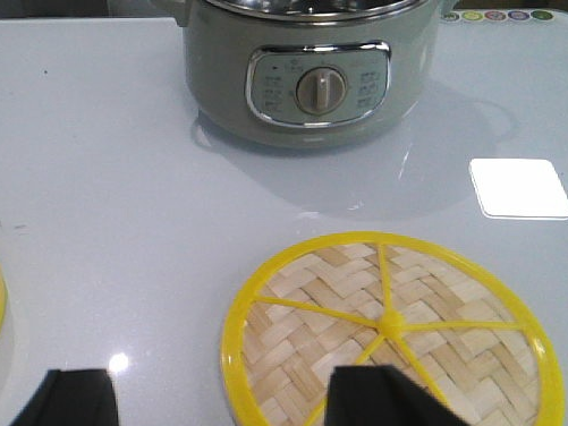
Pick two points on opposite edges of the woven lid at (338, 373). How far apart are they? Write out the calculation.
Real size ≈ 21.7 cm
Edge pixels: (230, 400), (537, 324)
Size in the image = √((537 − 230)² + (400 − 324)²) = 316 px
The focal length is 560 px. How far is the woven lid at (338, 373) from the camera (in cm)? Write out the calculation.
Depth = focal length × real size / size in the image = 560 × 21.7 / 316 = 38.5 cm
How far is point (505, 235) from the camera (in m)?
0.467
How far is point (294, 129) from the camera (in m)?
0.502
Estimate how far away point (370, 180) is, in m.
0.520
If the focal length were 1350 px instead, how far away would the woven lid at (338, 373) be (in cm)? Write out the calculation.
Depth = focal length × real size / size in the image = 1350 × 21.7 / 316 = 92.7 cm
